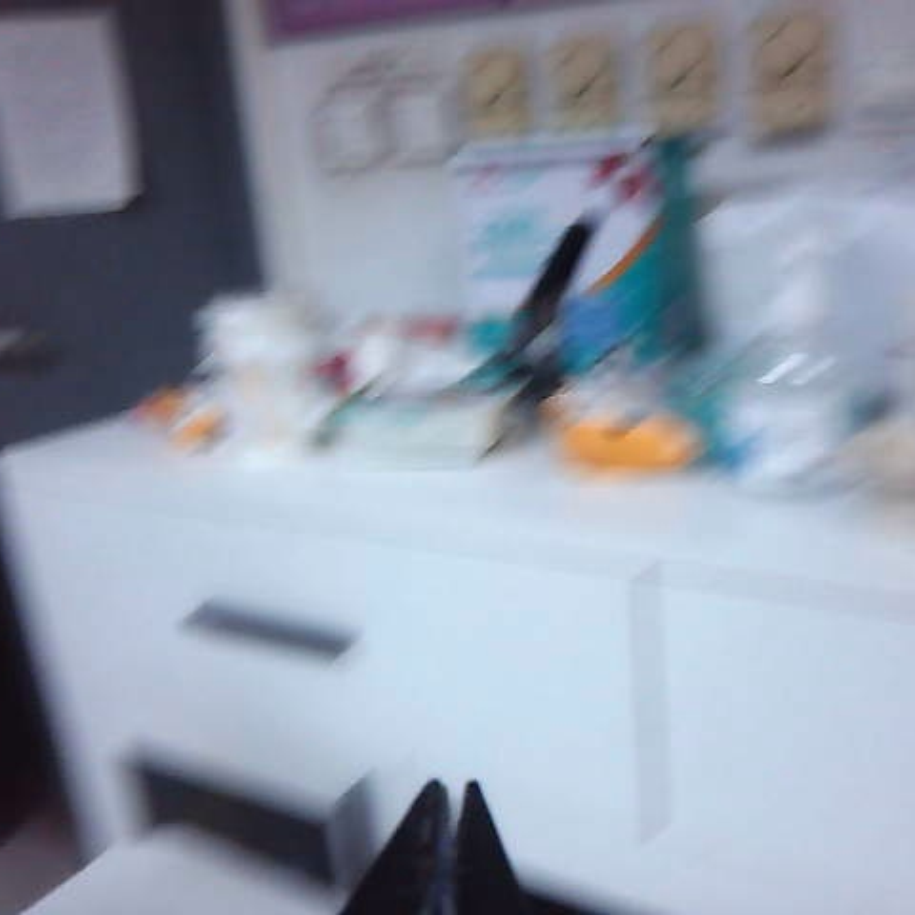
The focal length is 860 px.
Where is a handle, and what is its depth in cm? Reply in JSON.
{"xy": [227, 620], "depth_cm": 68.2}
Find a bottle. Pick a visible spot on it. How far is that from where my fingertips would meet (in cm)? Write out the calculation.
Where the fingertips would meet: at (448, 792), depth ≈ 9.6 cm
Bottle: at (788, 405), depth ≈ 52.7 cm
Ahead = object depth − fingertip depth = 52.7 − 9.6 = 43.1 cm
Right of the fingertips ≈ 16.6 cm
Down from the fingertips ≈ -6.8 cm
Straight-line distance = √(ahead² + right² + down²) = √(43.1² + 16.6² + (-6.8)²) = 46.7 cm
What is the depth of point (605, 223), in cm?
93.4
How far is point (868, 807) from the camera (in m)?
0.477
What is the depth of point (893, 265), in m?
0.642
